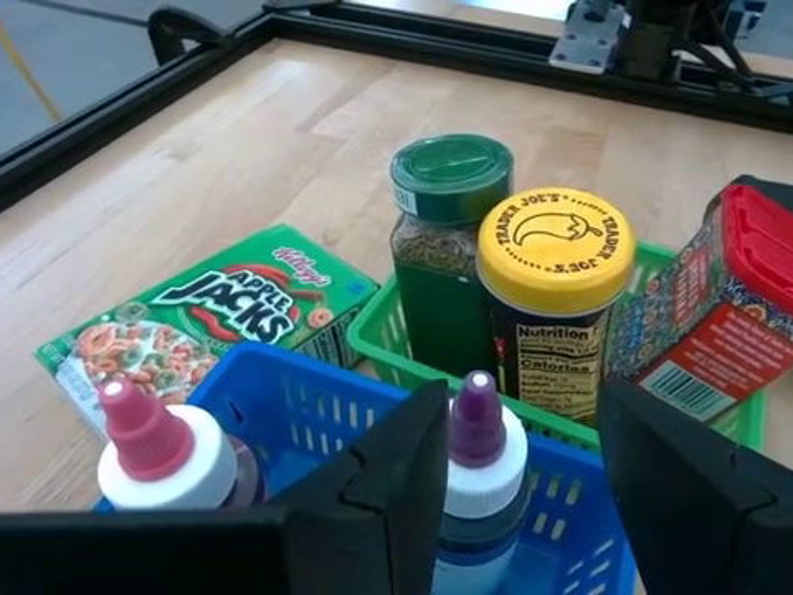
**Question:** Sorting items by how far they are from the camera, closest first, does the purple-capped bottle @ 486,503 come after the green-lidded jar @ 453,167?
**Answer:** No

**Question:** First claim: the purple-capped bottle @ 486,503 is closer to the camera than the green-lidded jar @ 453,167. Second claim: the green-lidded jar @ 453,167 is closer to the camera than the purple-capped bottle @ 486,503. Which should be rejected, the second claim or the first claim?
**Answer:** The second claim

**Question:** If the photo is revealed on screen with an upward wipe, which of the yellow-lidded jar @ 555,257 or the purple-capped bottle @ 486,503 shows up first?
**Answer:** The purple-capped bottle

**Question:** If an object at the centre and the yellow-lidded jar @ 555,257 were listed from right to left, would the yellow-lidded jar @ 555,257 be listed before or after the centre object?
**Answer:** Before

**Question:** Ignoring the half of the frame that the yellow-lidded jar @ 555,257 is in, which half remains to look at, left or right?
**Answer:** Left

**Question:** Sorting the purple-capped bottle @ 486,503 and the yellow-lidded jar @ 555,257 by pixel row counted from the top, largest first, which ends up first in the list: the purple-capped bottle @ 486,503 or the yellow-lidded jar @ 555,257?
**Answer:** The purple-capped bottle

